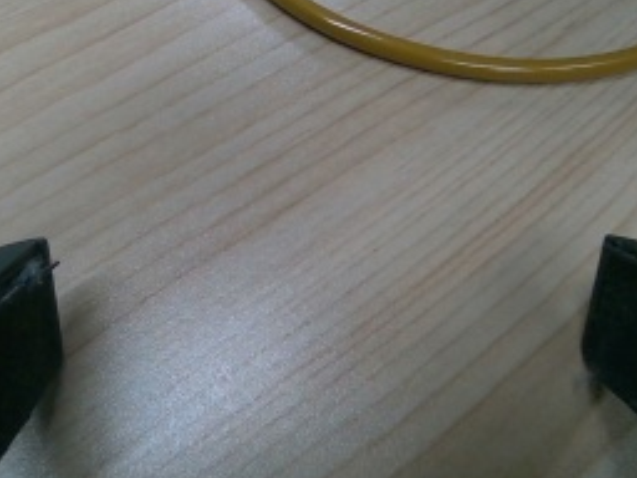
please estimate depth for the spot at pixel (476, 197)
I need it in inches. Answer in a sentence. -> Relative to the camera, the spot at pixel (476, 197) sits at a depth of 4.6 inches.
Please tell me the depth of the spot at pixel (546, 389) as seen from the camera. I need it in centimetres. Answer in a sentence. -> Measured from the camera, the spot at pixel (546, 389) is 10.1 centimetres away.
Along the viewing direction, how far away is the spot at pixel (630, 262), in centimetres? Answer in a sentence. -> From where the picture was taken, the spot at pixel (630, 262) is about 7.7 centimetres away.
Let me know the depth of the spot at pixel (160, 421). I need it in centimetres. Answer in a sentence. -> Measured from the camera, the spot at pixel (160, 421) is 9.1 centimetres away.
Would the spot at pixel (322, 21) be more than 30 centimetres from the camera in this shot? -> no
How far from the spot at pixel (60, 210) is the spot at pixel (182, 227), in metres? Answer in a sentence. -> The 3D distance between the spot at pixel (182, 227) and the spot at pixel (60, 210) comes to 0.026 metres.
